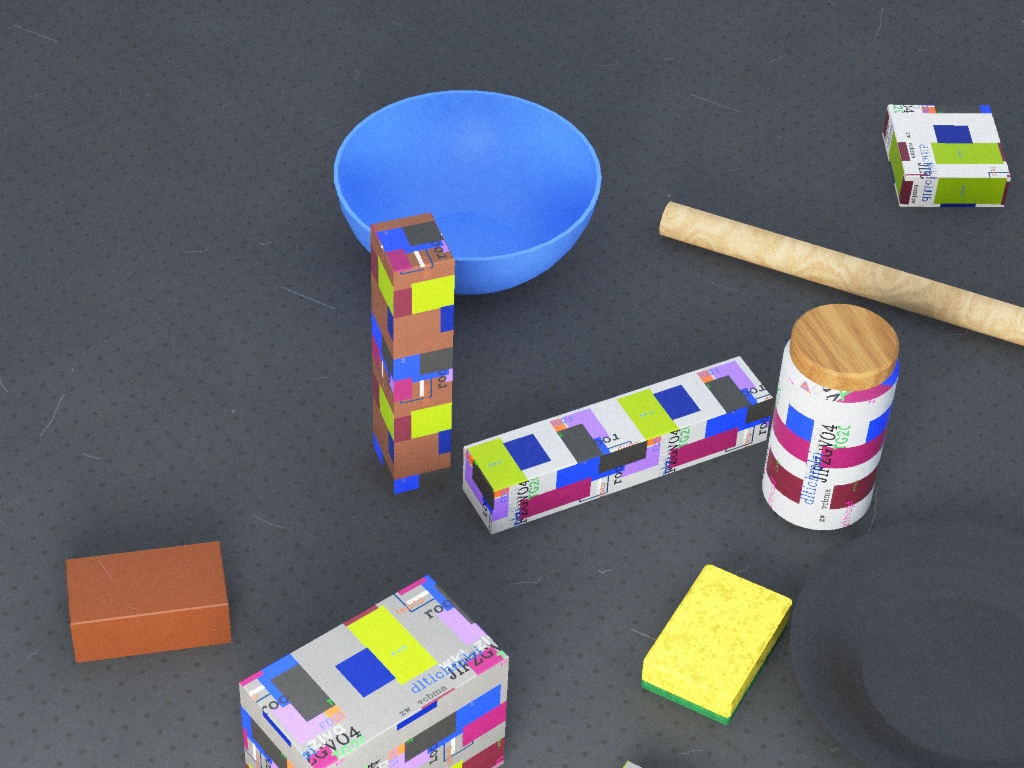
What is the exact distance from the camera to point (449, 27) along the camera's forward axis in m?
1.785

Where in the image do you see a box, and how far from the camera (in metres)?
(412, 350), 1.341 metres

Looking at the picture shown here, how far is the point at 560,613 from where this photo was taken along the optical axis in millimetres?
1361

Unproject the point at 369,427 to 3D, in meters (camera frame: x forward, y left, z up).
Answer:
(1.467, 0.093, -0.028)

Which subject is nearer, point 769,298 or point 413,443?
point 413,443

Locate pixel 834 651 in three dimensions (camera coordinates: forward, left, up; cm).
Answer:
(133.3, -19.2, -15.9)

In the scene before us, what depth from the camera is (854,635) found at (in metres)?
1.347

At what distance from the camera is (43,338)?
1.516m

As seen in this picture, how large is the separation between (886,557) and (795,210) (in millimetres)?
350

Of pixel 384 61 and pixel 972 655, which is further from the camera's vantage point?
pixel 384 61

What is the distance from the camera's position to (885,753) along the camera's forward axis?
4.184 feet

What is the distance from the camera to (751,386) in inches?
57.00

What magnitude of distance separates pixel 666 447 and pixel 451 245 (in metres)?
0.258

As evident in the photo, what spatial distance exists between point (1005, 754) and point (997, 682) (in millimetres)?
52

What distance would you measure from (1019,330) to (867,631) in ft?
0.940

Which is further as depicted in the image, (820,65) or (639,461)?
(820,65)

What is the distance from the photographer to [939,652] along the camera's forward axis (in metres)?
1.344

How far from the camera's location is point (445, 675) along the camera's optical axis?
119.9cm
